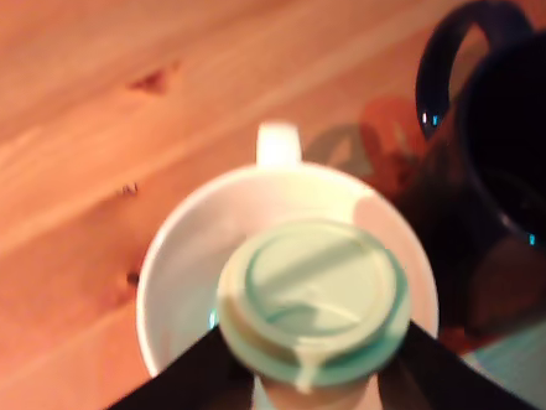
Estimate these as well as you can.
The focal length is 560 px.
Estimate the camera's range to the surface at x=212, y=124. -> 10.3 inches.
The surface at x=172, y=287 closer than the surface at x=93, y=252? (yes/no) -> Yes.
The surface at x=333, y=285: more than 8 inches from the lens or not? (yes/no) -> No.
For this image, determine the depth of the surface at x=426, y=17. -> 11.5 inches.
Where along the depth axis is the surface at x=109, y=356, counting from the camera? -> 8.7 inches.
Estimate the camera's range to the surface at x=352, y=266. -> 4.0 inches.
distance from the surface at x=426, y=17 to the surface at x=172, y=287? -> 8.2 inches.
